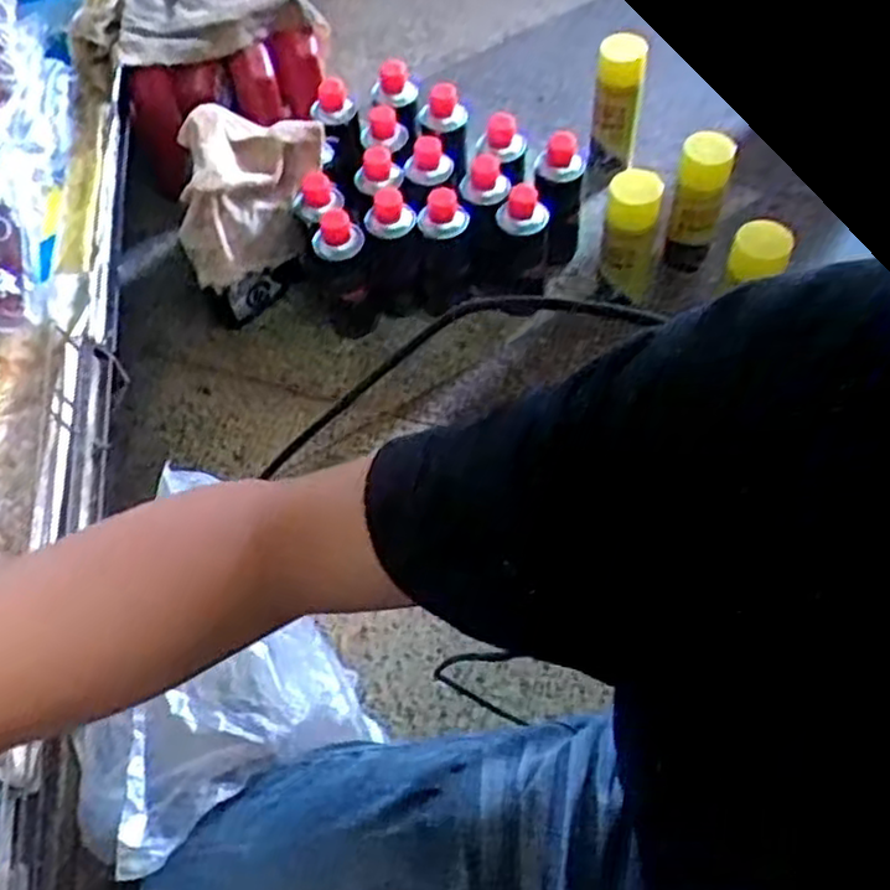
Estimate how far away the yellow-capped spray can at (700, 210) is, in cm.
119.8
